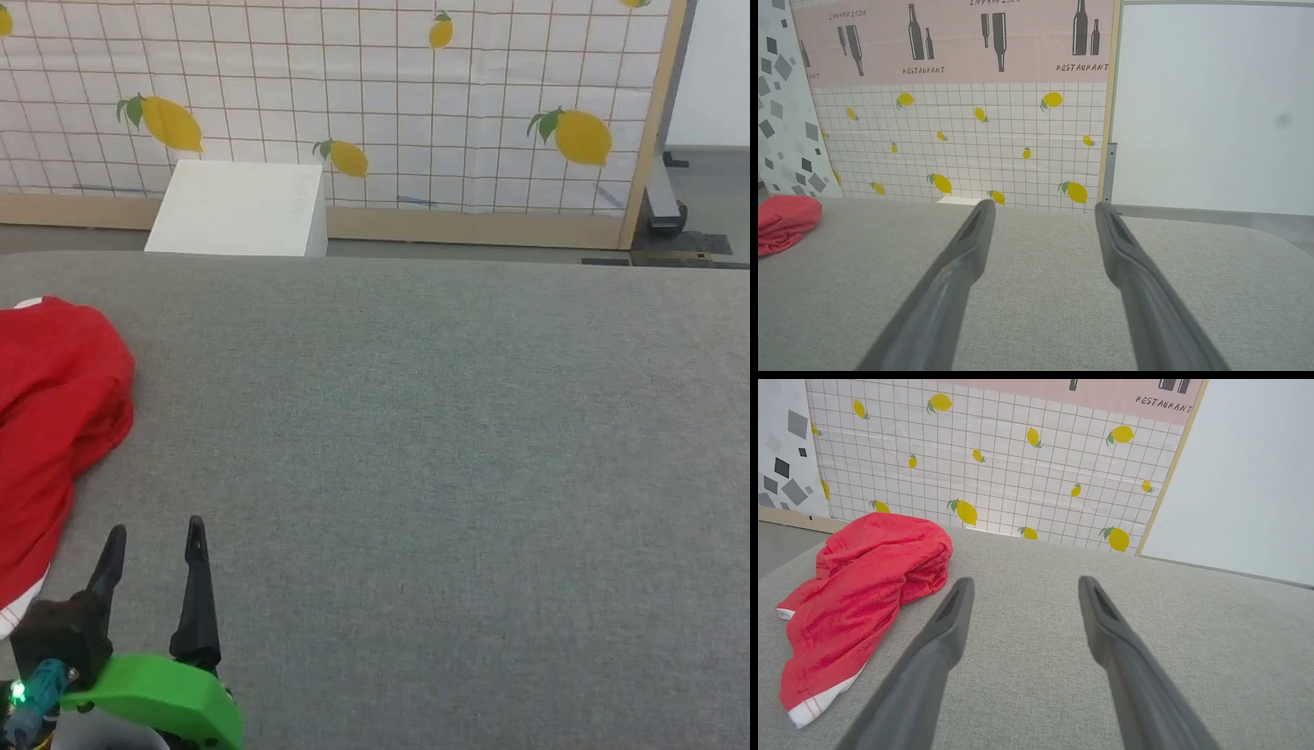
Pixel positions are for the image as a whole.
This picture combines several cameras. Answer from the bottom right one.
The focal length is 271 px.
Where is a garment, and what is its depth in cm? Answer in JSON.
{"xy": [857, 592], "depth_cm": 25.8}
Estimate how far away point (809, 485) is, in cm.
106.7
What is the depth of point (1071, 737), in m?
0.214
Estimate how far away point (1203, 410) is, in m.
0.941
